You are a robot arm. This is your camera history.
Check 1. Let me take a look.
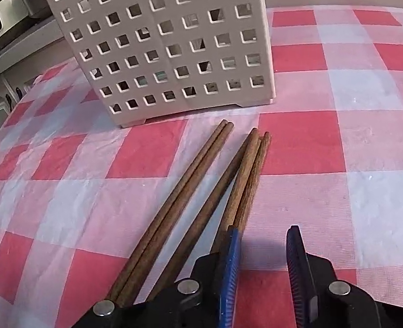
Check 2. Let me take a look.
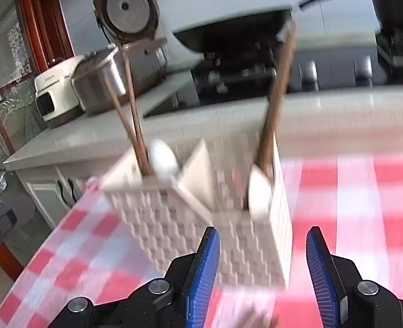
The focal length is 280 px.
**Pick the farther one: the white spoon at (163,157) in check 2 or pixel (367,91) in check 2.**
Pixel (367,91) in check 2 is further away.

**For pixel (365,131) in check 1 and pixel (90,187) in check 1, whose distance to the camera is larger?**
Pixel (90,187) in check 1 is further.

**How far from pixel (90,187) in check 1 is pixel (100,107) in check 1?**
Straight line: 11.8cm.

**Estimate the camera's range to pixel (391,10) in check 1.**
I'd estimate 27.9cm.

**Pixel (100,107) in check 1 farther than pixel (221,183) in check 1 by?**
That's about 12.6cm.

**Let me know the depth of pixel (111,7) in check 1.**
Maybe 15.6cm.

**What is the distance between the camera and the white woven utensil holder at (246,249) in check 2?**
About 22.4cm.

